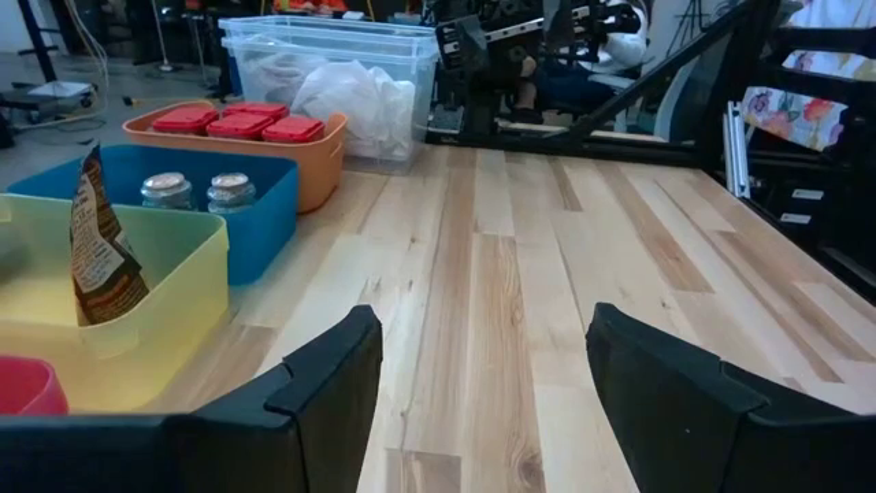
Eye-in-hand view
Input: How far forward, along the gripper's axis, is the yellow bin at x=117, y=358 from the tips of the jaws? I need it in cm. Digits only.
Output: 10.3
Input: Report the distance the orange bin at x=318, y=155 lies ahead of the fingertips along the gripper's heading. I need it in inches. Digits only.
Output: 14.7
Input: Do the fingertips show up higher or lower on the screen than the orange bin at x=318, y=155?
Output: Lower
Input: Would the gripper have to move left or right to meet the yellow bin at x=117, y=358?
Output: left
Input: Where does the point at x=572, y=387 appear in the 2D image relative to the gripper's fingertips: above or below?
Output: Below
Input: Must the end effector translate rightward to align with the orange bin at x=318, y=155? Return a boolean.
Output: False
